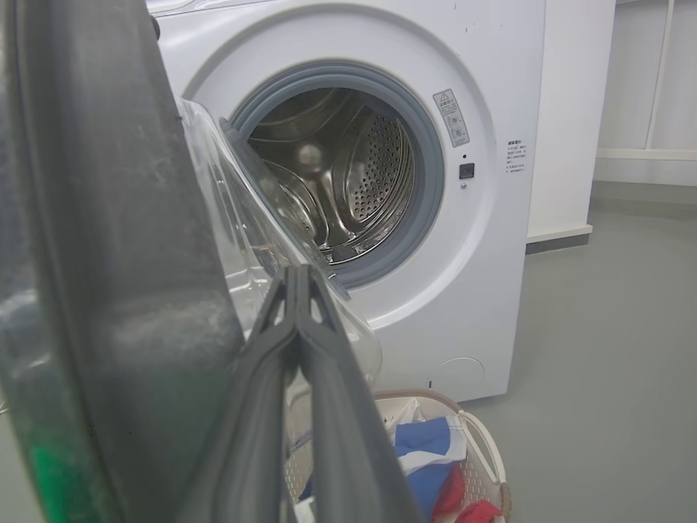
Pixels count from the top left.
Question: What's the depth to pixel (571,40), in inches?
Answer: 40.9 inches

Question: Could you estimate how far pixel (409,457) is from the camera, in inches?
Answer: 20.3 inches

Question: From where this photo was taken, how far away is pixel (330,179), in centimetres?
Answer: 88.5 centimetres

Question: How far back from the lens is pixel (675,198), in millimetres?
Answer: 1664 millimetres

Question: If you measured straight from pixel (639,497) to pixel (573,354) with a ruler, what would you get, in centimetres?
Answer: 33.6 centimetres

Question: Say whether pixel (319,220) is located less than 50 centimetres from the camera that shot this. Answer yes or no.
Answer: no

